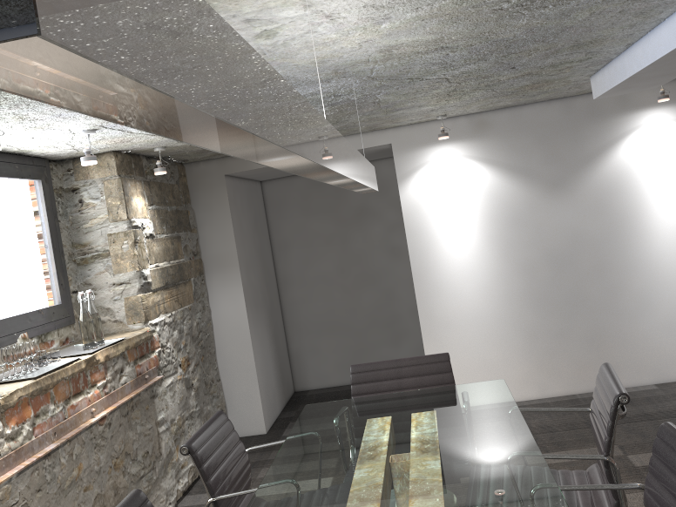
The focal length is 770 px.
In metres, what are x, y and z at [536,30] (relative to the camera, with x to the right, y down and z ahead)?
(0.80, -0.89, 3.10)

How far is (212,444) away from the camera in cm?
287

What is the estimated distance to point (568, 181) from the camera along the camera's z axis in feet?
18.4

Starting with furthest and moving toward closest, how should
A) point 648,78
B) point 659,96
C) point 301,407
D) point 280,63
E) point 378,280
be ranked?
1. point 378,280
2. point 301,407
3. point 659,96
4. point 648,78
5. point 280,63

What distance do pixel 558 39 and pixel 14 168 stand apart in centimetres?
279

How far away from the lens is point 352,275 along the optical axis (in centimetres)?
719

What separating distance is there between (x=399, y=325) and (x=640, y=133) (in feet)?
9.00

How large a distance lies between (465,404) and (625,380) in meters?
2.98

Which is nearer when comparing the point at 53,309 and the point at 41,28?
the point at 41,28

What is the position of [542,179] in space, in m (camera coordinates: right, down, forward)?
(1.49, -0.54, 5.64)

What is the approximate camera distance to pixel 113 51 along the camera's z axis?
1.49 feet

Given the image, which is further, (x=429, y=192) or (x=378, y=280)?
(x=378, y=280)

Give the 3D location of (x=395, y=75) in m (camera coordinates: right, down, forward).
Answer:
(0.27, -0.83, 3.58)

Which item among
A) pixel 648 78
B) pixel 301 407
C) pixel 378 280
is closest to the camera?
pixel 648 78

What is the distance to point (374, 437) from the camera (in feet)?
9.44

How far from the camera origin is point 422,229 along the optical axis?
5.75 m

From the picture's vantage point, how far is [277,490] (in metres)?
2.47

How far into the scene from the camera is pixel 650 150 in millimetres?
5553

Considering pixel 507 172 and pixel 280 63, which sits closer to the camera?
pixel 280 63

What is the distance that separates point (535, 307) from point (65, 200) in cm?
334

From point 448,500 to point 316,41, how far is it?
155 centimetres

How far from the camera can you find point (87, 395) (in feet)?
12.1

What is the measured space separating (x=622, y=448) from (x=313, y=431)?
220cm
